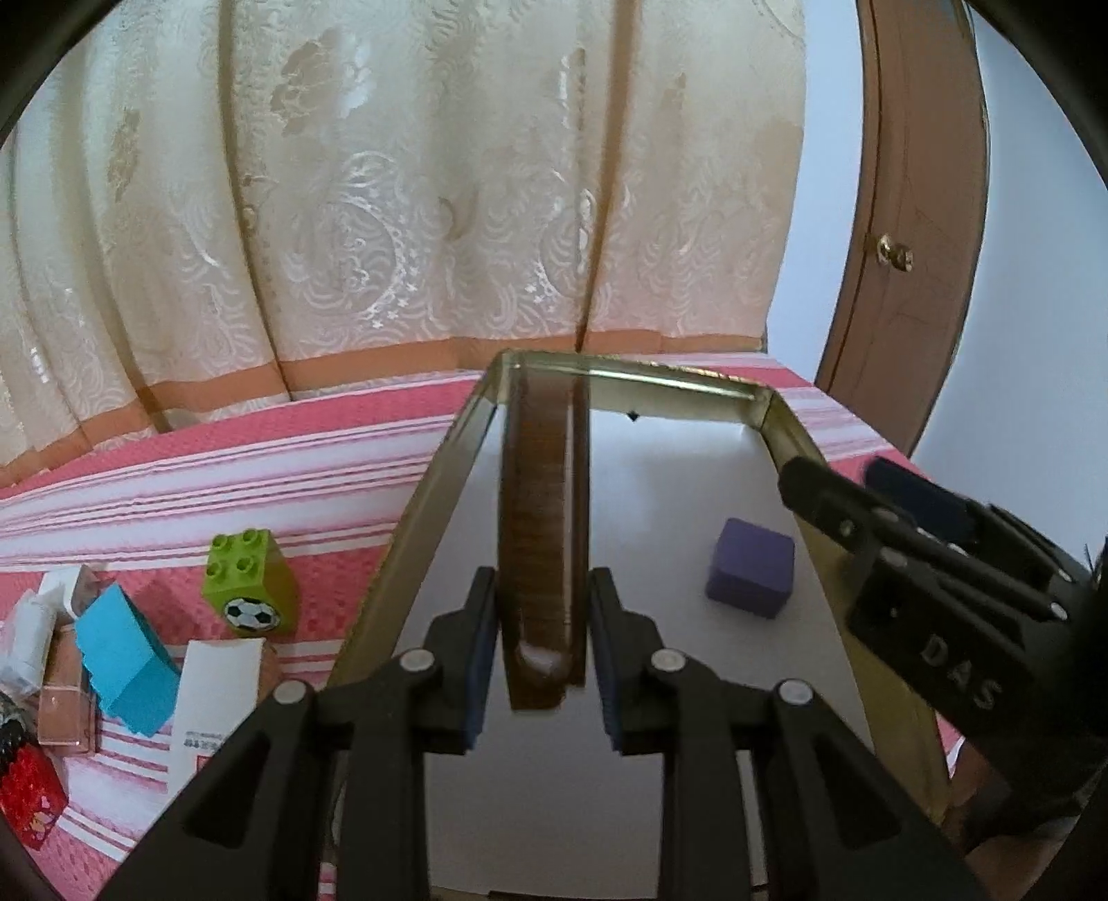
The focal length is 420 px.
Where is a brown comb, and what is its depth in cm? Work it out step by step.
Location: (544, 477)
Edges: (499, 537), (588, 539)
Span in pixels = √((588 − 499)² + (539 − 537)²) = 89 px
Actual span ≈ 2.1 cm
Depth = focal length × actual span ÷ span in pixels = 420 × 2.1 ÷ 89 = 9.9 cm
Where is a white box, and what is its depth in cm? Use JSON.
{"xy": [225, 677], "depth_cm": 11.0}
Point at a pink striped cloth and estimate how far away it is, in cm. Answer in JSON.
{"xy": [329, 473], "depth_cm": 24.6}
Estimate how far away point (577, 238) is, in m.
0.31
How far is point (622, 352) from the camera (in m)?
0.41
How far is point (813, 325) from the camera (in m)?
0.56
